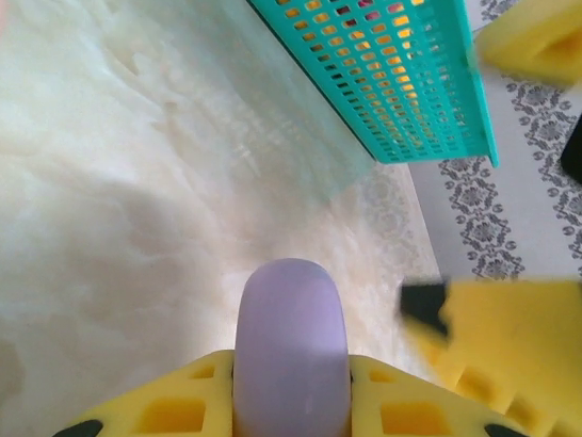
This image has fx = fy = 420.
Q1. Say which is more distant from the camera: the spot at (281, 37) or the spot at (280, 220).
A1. the spot at (281, 37)

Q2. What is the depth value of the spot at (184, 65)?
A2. 163 millimeters

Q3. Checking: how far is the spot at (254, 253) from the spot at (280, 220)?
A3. 34 millimeters

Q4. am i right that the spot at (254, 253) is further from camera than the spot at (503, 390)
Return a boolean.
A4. true

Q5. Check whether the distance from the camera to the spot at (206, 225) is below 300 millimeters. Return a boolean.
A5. true

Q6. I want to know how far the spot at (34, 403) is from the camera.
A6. 78 millimeters

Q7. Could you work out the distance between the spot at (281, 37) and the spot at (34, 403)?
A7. 245 millimeters

